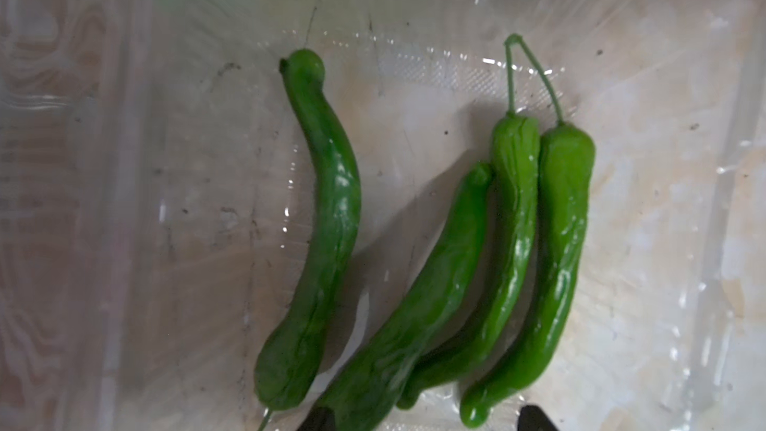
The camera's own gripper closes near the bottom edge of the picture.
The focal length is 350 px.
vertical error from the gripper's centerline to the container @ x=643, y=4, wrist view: Up by 98mm.
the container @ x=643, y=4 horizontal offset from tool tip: Right by 81mm.
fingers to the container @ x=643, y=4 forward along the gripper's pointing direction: 85mm.
